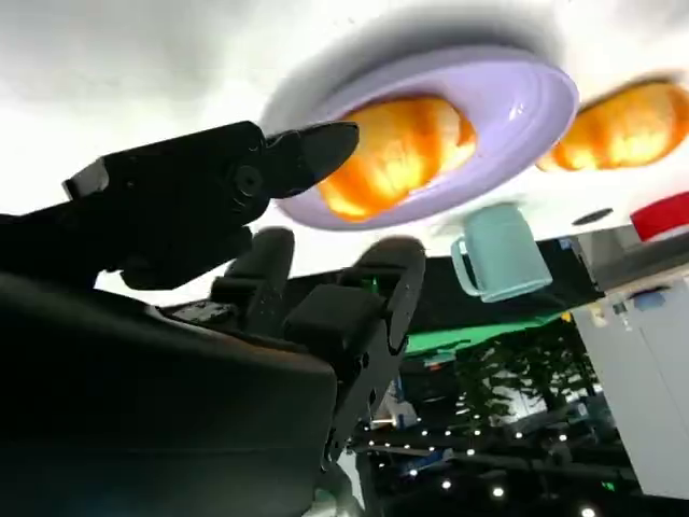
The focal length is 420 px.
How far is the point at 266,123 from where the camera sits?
235mm

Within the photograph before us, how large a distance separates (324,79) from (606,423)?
455.7cm

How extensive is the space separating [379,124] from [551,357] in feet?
13.779

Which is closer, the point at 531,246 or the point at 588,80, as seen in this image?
the point at 588,80

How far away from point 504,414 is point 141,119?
4.380 meters

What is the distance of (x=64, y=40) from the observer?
15.9 centimetres

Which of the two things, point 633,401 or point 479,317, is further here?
point 633,401

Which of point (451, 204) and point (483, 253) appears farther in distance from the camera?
point (483, 253)

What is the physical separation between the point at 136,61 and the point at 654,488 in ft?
10.073

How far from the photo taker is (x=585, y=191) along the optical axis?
19.53 inches

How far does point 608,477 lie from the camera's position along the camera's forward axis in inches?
143.21

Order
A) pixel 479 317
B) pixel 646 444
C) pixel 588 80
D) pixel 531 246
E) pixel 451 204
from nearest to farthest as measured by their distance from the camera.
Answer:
pixel 588 80 < pixel 451 204 < pixel 531 246 < pixel 479 317 < pixel 646 444

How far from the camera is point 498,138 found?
0.300m

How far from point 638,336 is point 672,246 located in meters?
0.542

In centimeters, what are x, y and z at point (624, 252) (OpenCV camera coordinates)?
(141.5, -5.0, 211.4)

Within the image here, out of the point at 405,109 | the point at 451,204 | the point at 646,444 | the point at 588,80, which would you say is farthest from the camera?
the point at 646,444

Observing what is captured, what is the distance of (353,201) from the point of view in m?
0.238

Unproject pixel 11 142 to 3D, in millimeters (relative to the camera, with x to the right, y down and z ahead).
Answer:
(-162, -58, 203)

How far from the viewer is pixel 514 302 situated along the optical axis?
100.0 centimetres

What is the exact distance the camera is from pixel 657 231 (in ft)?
2.099

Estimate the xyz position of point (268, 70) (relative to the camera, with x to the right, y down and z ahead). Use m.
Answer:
(-0.036, -0.090, 0.198)

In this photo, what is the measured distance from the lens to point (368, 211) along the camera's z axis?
0.815 ft

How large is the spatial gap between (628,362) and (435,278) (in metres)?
2.003
